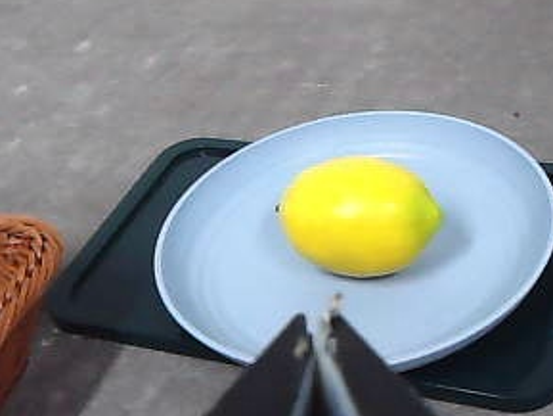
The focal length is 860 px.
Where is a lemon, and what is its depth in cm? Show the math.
Location: (358, 213)
Opposite edges: (303, 173), (416, 258)
Apparent span = sqrt((416 - 303)^2 + (258 - 173)^2) = 141 px
Actual span ≈ 6.6 cm
Distance from the camera = focal length * actual span / apparent span = 860 * 6.6 / 141 = 40.3 cm
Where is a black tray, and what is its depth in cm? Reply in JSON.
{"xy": [542, 353], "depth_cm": 36.9}
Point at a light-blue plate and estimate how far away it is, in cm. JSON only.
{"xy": [494, 194], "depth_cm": 44.2}
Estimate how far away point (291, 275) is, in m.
0.430
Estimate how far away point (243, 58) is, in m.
0.643
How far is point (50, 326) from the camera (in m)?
0.447
